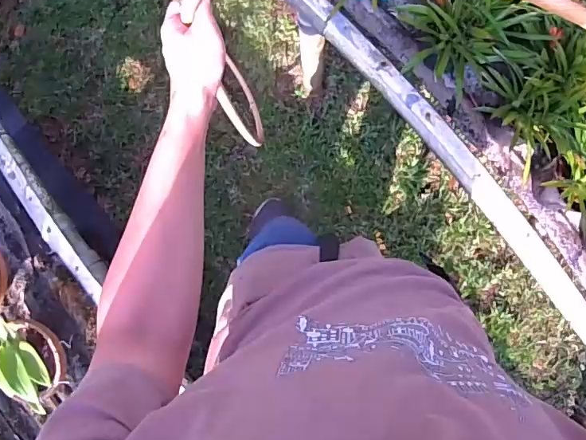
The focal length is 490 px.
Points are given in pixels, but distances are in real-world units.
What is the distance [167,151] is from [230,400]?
0.258 metres

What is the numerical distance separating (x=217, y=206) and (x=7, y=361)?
0.919 metres

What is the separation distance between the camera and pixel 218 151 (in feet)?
4.782

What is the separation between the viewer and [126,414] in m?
0.277

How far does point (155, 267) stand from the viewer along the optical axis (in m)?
0.408

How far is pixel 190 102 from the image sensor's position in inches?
17.64

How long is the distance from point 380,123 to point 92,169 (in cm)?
92.2

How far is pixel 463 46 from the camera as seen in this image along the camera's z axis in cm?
68.8

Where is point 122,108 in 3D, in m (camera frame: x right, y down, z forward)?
(-0.539, -0.351, 1.457)

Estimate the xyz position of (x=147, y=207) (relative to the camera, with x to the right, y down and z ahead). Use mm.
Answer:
(-131, -12, 430)

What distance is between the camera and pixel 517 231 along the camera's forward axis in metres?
0.859

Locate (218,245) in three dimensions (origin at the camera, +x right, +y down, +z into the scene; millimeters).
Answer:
(-224, 77, 1460)

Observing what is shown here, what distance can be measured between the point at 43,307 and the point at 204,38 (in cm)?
64.2

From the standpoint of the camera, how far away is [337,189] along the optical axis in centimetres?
146.8

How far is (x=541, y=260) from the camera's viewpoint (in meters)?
0.852

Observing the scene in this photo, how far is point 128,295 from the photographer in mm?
395
